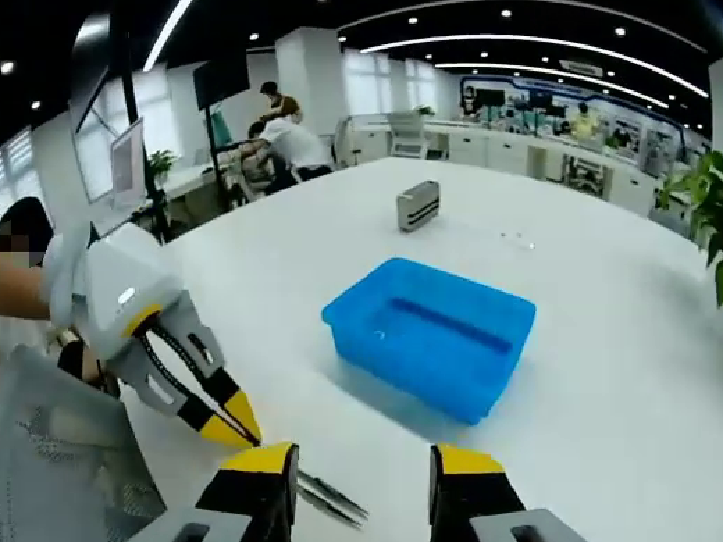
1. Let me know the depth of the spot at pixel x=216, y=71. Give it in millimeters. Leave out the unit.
1421
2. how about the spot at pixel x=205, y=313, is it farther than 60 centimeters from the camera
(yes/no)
no
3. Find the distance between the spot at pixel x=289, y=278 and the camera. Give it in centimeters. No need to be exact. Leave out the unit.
42
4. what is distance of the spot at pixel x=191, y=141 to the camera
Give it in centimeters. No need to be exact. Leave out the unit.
338
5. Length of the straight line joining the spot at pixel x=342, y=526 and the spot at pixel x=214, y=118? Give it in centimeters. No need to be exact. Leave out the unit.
201
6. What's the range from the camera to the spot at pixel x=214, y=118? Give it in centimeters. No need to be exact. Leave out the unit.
152
